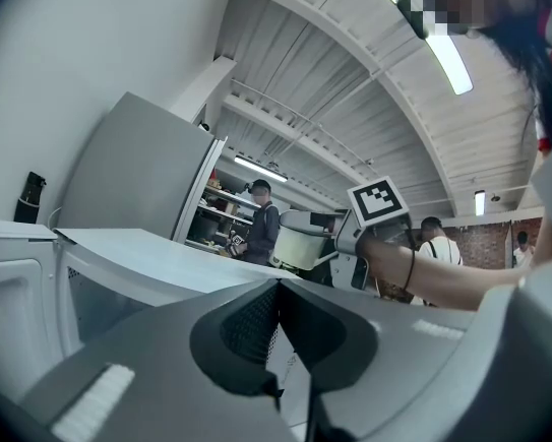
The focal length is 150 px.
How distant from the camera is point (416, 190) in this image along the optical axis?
2.610 m

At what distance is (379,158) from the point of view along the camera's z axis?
2202 mm

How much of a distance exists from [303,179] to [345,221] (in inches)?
146.32

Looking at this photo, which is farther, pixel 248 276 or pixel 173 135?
pixel 173 135

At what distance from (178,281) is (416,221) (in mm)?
5345

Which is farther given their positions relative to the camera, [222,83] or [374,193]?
[222,83]

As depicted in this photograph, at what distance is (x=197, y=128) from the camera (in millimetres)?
586

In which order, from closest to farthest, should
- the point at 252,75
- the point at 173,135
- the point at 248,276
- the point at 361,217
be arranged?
the point at 361,217
the point at 248,276
the point at 173,135
the point at 252,75

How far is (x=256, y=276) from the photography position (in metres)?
0.285

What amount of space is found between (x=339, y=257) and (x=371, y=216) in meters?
0.072

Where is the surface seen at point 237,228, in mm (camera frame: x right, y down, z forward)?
(-702, 133, 2761)

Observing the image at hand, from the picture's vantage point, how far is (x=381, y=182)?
176 mm

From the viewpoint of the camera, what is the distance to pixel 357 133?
189.1 centimetres

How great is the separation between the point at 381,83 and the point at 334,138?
1.186 metres

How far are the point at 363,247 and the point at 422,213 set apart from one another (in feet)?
16.717

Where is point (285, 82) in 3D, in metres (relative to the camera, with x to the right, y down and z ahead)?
(0.094, -1.684, 1.454)

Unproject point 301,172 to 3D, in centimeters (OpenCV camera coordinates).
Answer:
(59.5, -114.9, 345.8)

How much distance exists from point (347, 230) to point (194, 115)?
5.051 feet

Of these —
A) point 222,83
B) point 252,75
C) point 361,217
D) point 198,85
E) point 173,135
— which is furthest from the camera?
point 252,75

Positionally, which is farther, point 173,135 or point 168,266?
point 173,135

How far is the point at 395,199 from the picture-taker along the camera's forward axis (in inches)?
6.18

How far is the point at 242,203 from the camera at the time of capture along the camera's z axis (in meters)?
3.497

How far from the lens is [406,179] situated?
2426 millimetres
